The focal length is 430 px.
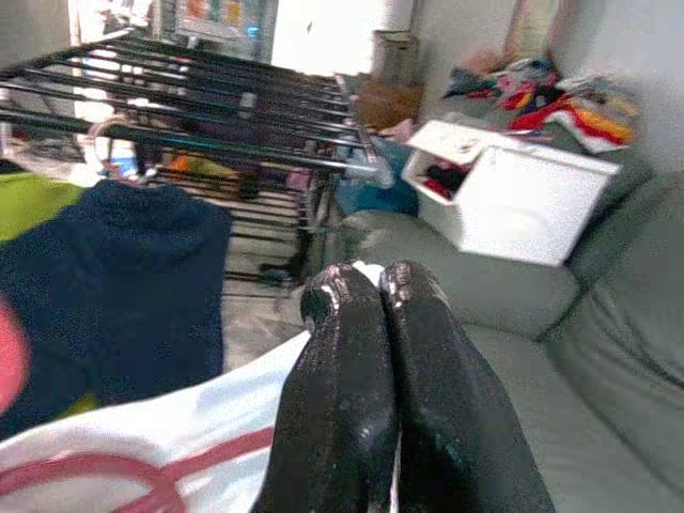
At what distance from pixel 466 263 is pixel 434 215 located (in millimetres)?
178

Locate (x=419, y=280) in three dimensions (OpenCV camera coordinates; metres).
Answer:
(0.016, 0.006, 0.085)

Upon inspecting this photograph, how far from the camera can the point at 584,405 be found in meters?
0.853

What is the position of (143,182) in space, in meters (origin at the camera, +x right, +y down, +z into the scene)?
(-0.257, -0.090, 0.560)

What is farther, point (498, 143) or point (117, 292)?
point (498, 143)

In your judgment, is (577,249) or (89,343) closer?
(89,343)

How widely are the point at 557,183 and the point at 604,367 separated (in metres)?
0.416

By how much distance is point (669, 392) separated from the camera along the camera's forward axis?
2.532 feet

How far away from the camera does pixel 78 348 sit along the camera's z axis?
1.714 feet

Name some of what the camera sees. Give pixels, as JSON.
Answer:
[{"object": "pink hanger", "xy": [119, 470]}]

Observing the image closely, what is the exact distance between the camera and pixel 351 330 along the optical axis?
0.226 ft

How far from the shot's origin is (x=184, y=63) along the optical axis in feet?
2.890

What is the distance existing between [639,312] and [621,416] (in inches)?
8.13

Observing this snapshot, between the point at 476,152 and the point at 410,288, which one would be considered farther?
the point at 476,152

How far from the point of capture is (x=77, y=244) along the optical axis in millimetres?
495

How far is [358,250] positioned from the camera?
1.055 metres

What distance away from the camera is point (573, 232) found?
1.062m

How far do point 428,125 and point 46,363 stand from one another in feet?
3.184
